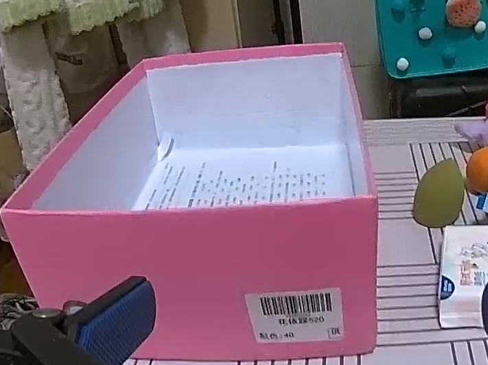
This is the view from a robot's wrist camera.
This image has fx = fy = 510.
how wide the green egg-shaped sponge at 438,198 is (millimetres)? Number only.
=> 38
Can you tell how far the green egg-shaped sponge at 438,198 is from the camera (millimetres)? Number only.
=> 385
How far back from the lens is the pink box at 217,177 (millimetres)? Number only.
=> 487
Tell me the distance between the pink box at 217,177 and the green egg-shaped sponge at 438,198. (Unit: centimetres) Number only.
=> 21
